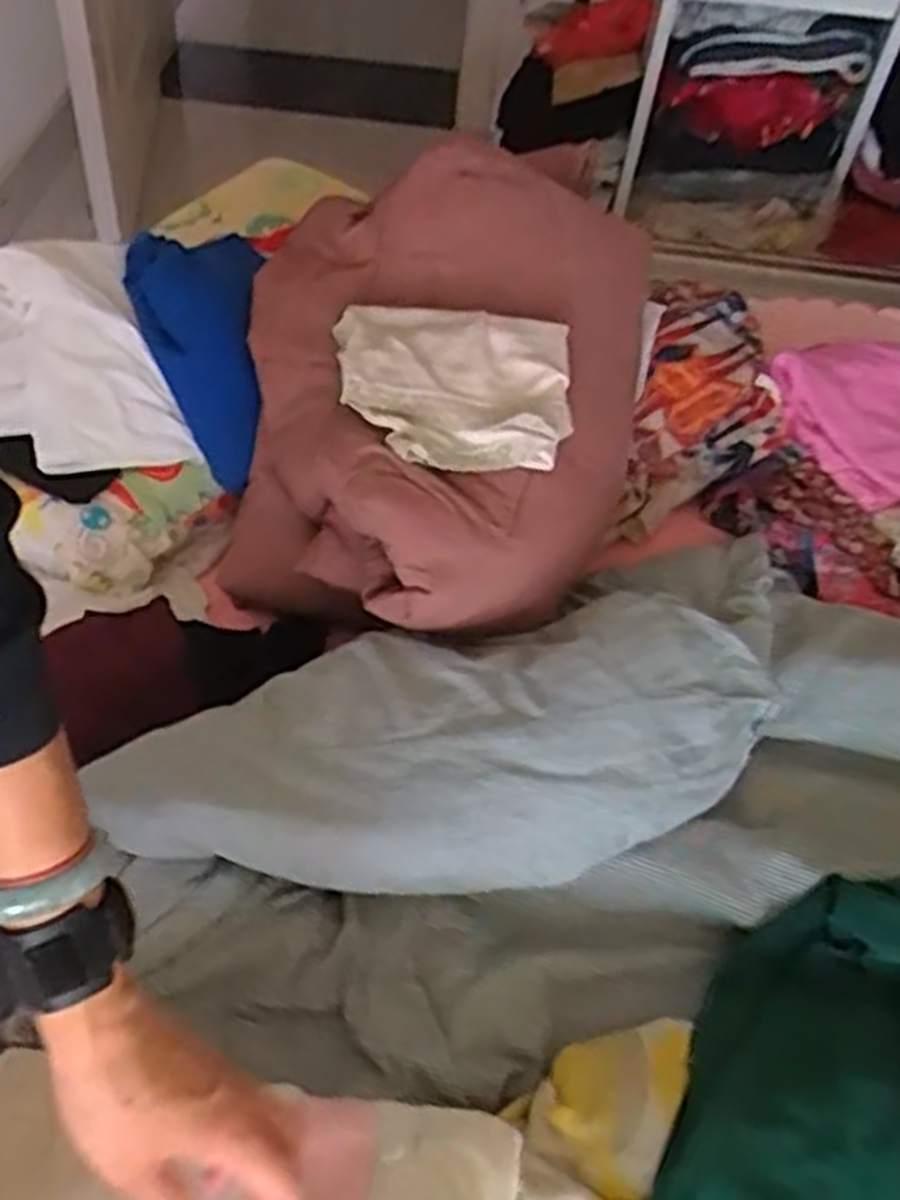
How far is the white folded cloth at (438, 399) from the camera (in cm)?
78.0
